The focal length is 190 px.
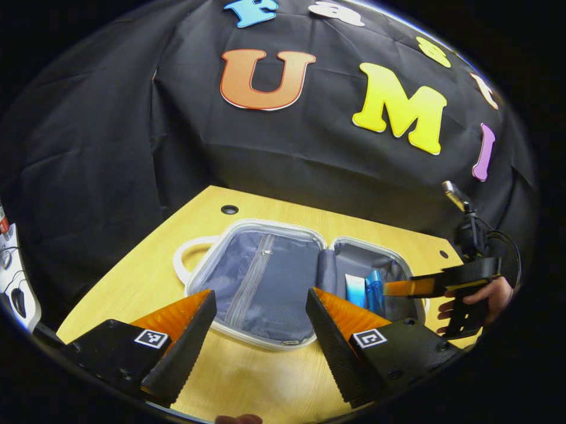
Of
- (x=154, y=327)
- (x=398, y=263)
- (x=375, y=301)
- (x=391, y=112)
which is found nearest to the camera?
(x=154, y=327)

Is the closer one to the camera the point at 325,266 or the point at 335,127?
the point at 325,266

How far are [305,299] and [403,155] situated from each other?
1.872ft

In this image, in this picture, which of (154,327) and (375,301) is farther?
(375,301)

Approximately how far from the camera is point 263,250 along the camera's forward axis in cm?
34.4

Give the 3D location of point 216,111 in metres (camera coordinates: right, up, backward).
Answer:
(-0.205, 0.370, -0.490)

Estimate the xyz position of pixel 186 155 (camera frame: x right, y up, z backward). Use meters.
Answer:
(-0.334, 0.229, -0.562)

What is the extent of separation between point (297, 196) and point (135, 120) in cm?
62.1

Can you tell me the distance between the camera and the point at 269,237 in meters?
0.379

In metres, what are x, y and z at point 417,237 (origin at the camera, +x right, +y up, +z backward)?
(0.540, -0.112, -0.601)

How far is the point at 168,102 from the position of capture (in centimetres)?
42.6

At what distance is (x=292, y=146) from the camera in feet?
1.782

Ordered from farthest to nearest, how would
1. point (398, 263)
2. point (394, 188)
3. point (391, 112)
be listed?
point (394, 188), point (391, 112), point (398, 263)

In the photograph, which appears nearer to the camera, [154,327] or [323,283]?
[154,327]

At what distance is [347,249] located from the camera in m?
0.413

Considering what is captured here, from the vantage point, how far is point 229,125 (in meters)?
0.518

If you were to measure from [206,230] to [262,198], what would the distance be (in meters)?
0.257

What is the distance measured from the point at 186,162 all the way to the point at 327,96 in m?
0.532

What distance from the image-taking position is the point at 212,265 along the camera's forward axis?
270 mm

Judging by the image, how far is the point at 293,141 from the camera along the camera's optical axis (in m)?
0.535

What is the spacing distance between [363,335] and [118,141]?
686mm

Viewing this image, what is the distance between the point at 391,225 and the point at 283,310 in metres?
0.597

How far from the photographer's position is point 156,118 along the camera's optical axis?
0.438 meters
